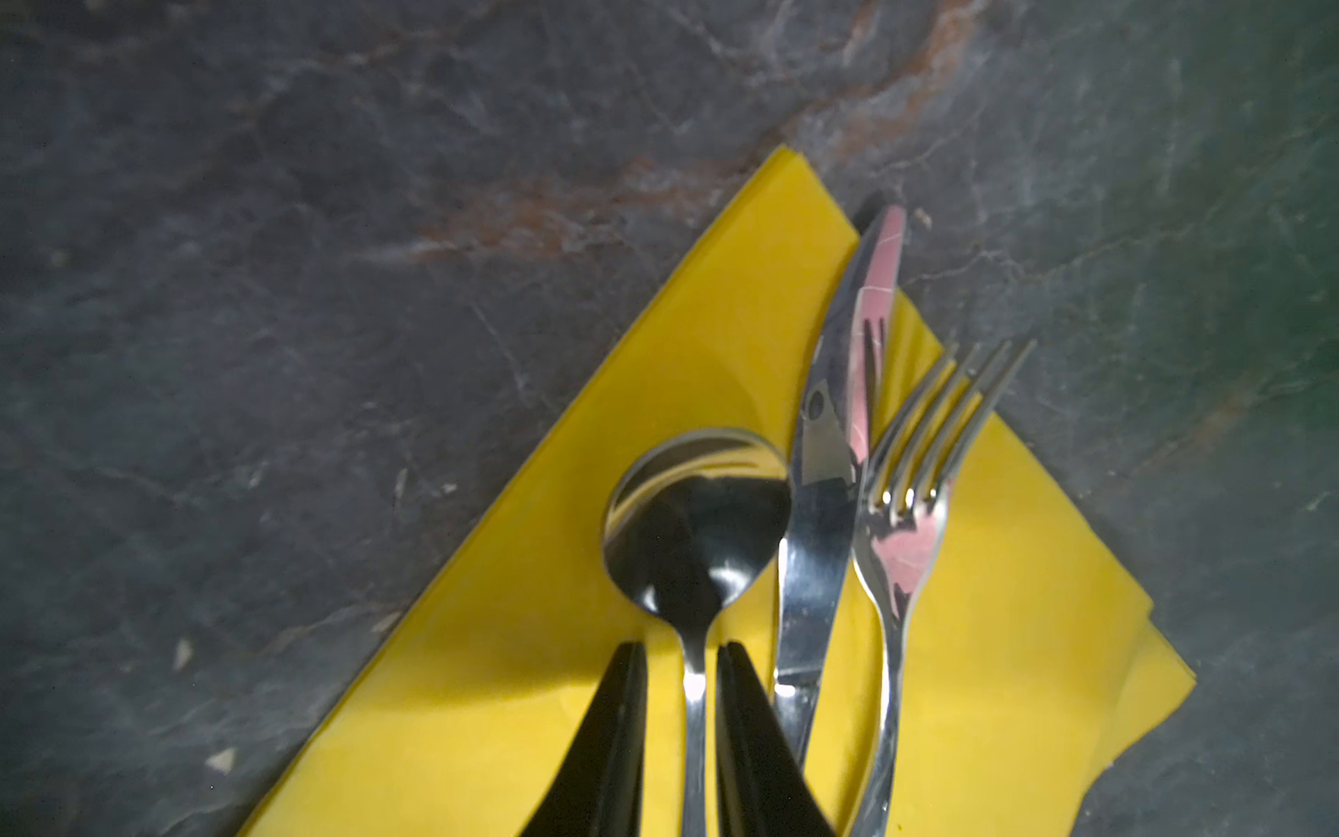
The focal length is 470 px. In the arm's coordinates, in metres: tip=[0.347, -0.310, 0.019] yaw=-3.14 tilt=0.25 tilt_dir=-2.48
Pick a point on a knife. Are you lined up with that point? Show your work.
Knife: at (821, 508)
Where the gripper would land: (666, 655)
Offset right in the image ≈ 0.032 m
Offset up in the image ≈ 0.030 m
Image right, in the arm's axes = (cos(yaw), sin(yaw)) = (cos(-3.14), sin(-3.14)) = (-1.000, -0.002)
Image up, in the arm's axes = (-sin(yaw), cos(yaw)) = (0.002, -1.000)
Move = offset right * image right + offset up * image up = 0.032 * (-1.000, -0.002) + 0.030 * (0.002, -1.000) = (-0.032, -0.030) m
Target = tip + move = (0.347, -0.310) + (-0.032, -0.030) = (0.315, -0.340) m
Length of the move = sqrt((-0.032)^2 + (-0.030)^2) = 0.044 m
Lined up (within 0.02 m)? 0.044 >= 0.02, so no
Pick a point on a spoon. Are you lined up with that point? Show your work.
Spoon: at (696, 522)
Where the gripper would land: (666, 655)
Offset right in the image ≈ 0.005 m
Offset up in the image ≈ 0.032 m
Image right, in the arm's axes = (cos(yaw), sin(yaw)) = (cos(-3.14), sin(-3.14)) = (-1.000, -0.002)
Image up, in the arm's axes = (-sin(yaw), cos(yaw)) = (0.002, -1.000)
Move = offset right * image right + offset up * image up = 0.005 * (-1.000, -0.002) + 0.032 * (0.002, -1.000) = (-0.005, -0.032) m
Target = tip + move = (0.347, -0.310) + (-0.005, -0.032) = (0.342, -0.342) m
Length of the move = sqrt((-0.005)^2 + (-0.032)^2) = 0.032 m
Lined up (within 0.02 m)? 0.032 >= 0.02, so no
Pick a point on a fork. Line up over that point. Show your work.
Fork: at (905, 536)
Where the gripper would land: (666, 655)
Offset right in the image ≈ 0.053 m
Offset up in the image ≈ 0.021 m
Image right, in the arm's axes = (cos(yaw), sin(yaw)) = (cos(-3.14), sin(-3.14)) = (-1.000, -0.002)
Image up, in the arm's axes = (-sin(yaw), cos(yaw)) = (0.002, -1.000)
Move = offset right * image right + offset up * image up = 0.053 * (-1.000, -0.002) + 0.021 * (0.002, -1.000) = (-0.053, -0.021) m
Target = tip + move = (0.347, -0.310) + (-0.053, -0.021) = (0.294, -0.331) m
Length of the move = sqrt((-0.053)^2 + (-0.021)^2) = 0.057 m
Lined up to begin with (within 0.02 m)? 0.057 >= 0.02, so no
